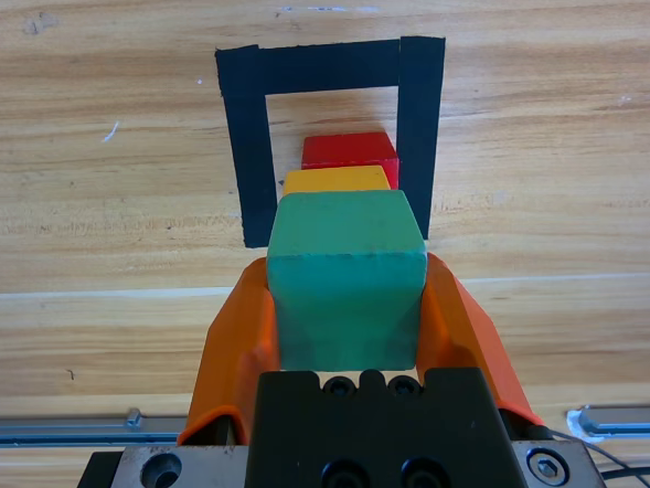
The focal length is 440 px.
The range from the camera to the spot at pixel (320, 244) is 11.4 cm.
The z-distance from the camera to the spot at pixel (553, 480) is 6.9 cm.
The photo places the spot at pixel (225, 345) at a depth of 9.9 cm.
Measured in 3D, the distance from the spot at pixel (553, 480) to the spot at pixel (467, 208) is 17.8 cm.
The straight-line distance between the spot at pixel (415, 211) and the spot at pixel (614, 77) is 10.8 cm.
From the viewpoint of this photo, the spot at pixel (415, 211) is 23.4 cm away.
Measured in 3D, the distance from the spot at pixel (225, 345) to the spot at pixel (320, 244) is 3.5 cm.
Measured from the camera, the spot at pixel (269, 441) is 6.7 cm away.
